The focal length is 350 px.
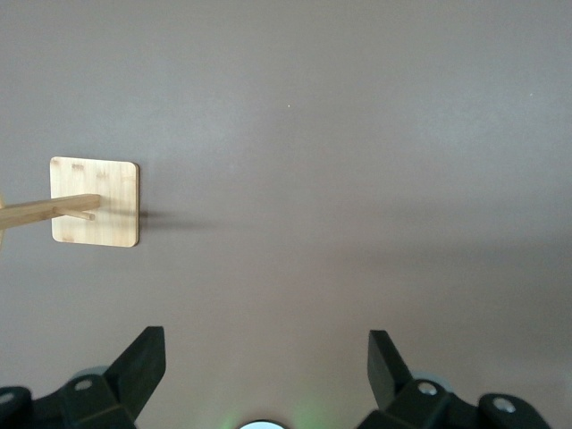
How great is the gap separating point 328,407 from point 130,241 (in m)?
0.522

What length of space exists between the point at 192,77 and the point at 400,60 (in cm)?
37.2

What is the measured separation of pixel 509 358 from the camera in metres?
0.694

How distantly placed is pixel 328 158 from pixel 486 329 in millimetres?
464

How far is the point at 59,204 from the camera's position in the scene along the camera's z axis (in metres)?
0.523

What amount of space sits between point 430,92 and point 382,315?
1.403 feet

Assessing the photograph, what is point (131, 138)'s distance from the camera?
0.634 metres

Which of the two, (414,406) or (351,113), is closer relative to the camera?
(414,406)

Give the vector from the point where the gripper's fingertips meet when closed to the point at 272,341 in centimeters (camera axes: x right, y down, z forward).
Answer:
(-2.3, 18.5, 52.9)

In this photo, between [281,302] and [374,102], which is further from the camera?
[281,302]

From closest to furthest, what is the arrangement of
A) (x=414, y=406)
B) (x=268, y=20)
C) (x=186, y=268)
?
1. (x=414, y=406)
2. (x=268, y=20)
3. (x=186, y=268)

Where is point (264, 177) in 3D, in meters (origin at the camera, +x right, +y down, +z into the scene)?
(-0.046, -0.076, 0.643)

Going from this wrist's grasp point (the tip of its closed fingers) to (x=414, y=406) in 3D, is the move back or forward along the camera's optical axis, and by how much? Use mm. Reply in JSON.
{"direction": "back", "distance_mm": 67}

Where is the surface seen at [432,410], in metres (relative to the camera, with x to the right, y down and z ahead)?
(0.040, 0.053, 0.095)

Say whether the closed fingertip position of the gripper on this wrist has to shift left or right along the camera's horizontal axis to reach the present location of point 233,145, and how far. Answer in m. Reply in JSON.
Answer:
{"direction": "left", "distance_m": 0.091}

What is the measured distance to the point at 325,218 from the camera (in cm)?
65.4

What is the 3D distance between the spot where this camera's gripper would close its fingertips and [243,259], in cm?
51.0

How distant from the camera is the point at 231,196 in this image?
0.649 m

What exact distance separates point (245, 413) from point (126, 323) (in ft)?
1.010

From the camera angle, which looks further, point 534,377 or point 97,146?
point 534,377

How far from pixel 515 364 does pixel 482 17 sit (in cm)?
66.5

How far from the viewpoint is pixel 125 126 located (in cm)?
63.1

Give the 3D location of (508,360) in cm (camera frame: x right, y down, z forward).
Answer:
(44.6, 28.8, 69.5)

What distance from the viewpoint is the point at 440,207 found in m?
0.649

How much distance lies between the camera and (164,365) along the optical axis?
6.20 inches

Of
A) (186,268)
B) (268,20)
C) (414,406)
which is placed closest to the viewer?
(414,406)

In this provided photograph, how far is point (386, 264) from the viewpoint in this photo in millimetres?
667
